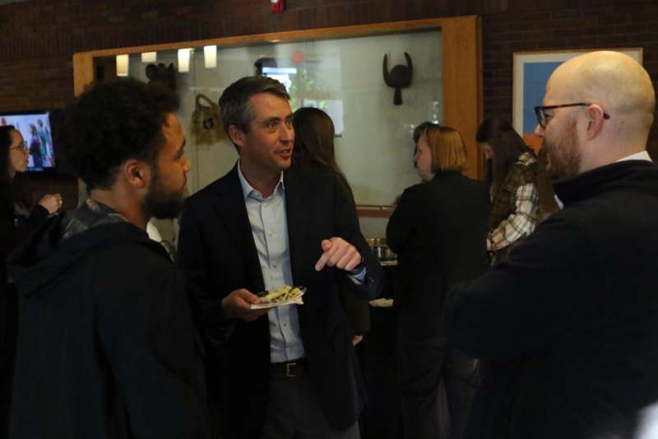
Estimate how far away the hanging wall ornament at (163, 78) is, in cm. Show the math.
Edge pixels: (145, 76), (177, 76)
Actual size ≈ 31.2 cm
Apparent size = 177 - 145 = 32 px
Focal length ≈ 740 px
Depth = focal length × actual size / apparent size = 740 × 31.2 / 32 = 721.5 cm
